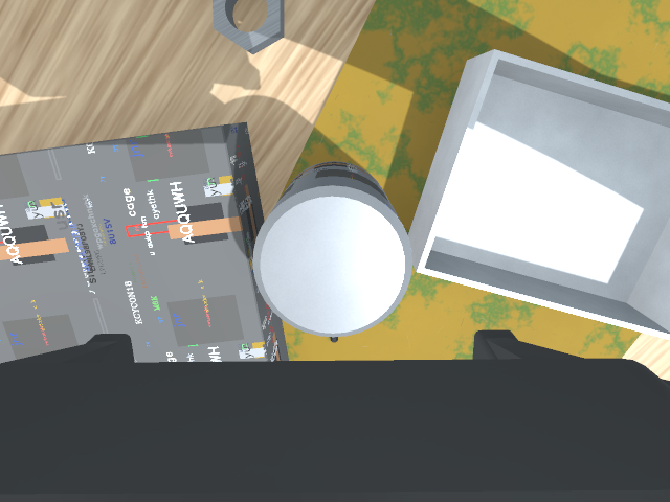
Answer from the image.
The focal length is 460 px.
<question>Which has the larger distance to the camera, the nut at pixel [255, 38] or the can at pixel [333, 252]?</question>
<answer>the nut</answer>
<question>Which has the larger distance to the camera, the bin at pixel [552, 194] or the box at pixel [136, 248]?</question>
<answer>the bin</answer>
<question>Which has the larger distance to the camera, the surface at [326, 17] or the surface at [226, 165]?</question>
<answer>the surface at [326, 17]</answer>
